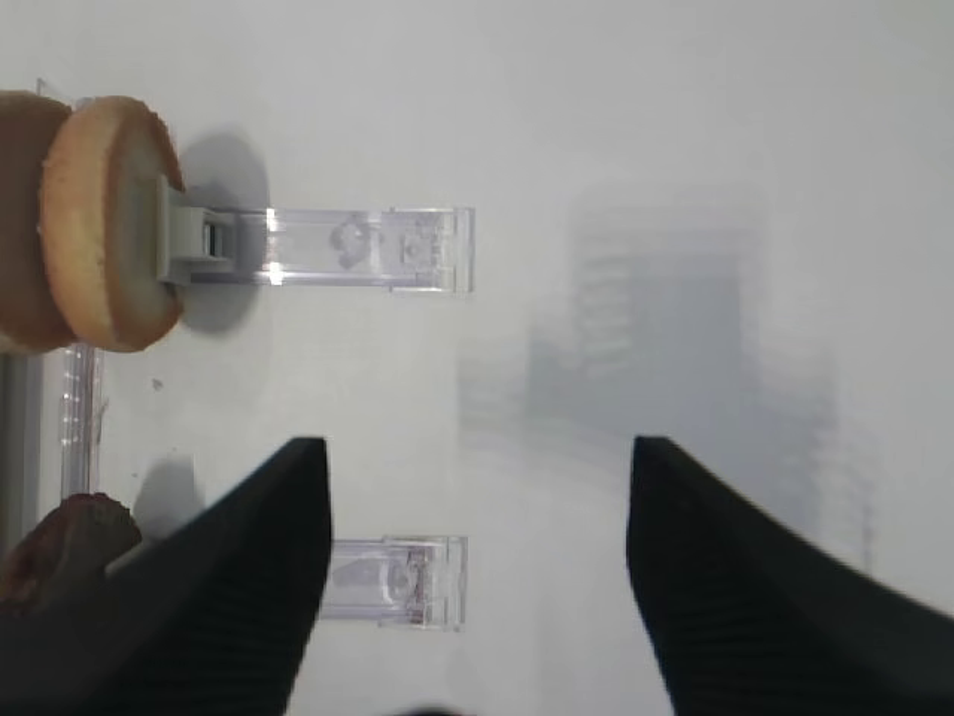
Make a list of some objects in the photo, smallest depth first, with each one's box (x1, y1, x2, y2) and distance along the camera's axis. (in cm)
- bread bun: [40, 97, 183, 352], 23.4 cm
- bread bun: [0, 91, 73, 354], 25.2 cm

